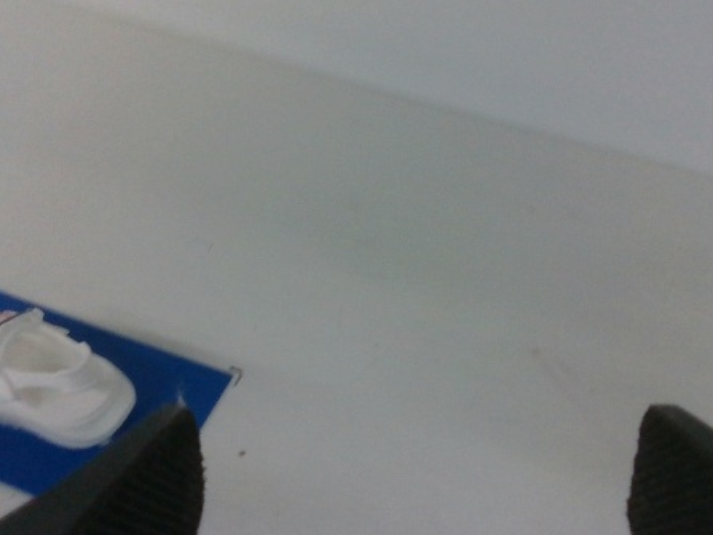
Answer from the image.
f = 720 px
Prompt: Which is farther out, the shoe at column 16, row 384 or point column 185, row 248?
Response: It's point column 185, row 248.

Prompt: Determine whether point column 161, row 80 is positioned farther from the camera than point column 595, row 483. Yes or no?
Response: Yes

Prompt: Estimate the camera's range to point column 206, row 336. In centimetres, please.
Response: Estimated at 44 cm.

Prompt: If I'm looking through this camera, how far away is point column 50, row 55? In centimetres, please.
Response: I'd say 65 cm.

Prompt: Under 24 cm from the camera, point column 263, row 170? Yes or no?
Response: No

